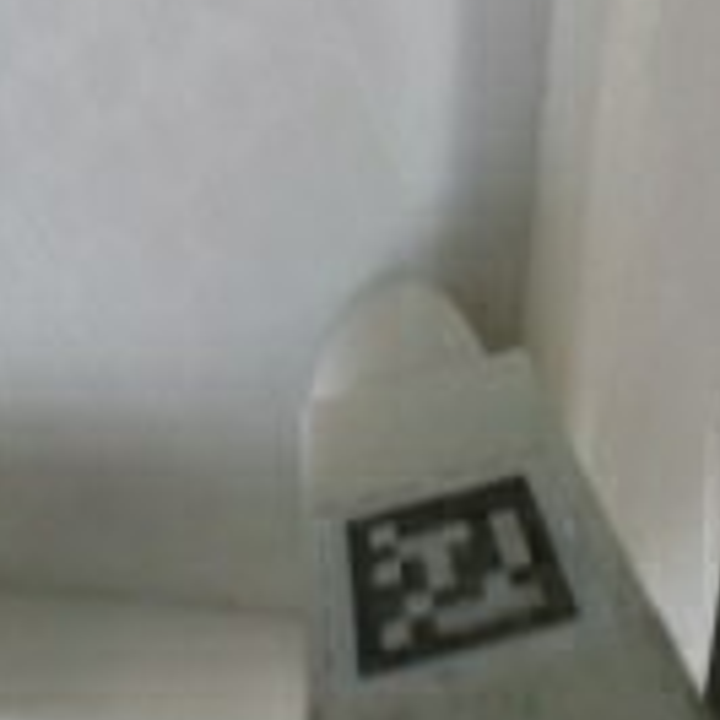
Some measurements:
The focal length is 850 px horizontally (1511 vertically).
Q: i need the depth for the spot at (332, 414)
(1) 2.7 cm
(2) 7.0 cm
(3) 11.2 cm
(4) 4.4 cm
A: 3
Q: How far apart, point to point, are the spot at (516, 46) and the spot at (614, 78)?
(1) 1.1 cm
(2) 2.5 cm
A: 2
Q: Let me know the depth of the spot at (614, 289).
(1) 11.9 cm
(2) 2.4 cm
(3) 4.1 cm
(4) 7.0 cm
A: 1
Q: How far off is the spot at (549, 349) from whoever took this picture?
(1) 7.8 cm
(2) 21.1 cm
(3) 4.7 cm
(4) 12.8 cm
A: 4
Q: From where the camera is, is the spot at (614, 78) the more distant one compared to the spot at (516, 46)?
(1) No
(2) Yes
A: 1
Q: Straight-line distance, the spot at (138, 246) to the spot at (549, 349)?
(1) 6.5 cm
(2) 2.1 cm
(3) 11.3 cm
(4) 3.7 cm
A: 1
